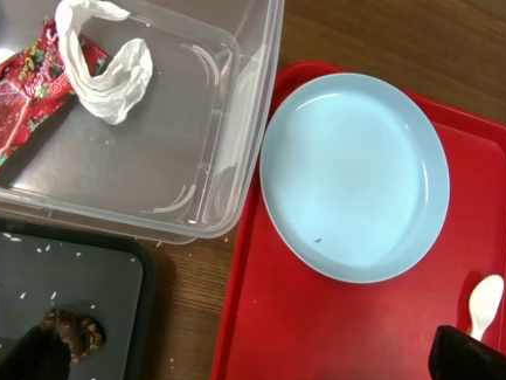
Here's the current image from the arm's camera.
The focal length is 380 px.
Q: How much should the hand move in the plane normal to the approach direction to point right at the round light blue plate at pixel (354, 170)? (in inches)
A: Right by 3.8 in / down by 1.9 in.
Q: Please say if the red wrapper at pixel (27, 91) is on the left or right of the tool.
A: Left.
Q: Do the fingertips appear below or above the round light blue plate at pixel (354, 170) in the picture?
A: Below.
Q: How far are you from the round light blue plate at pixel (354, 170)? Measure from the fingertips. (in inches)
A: 11.1 in.
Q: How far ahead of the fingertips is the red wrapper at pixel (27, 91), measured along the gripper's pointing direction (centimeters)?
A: 21.0 cm.
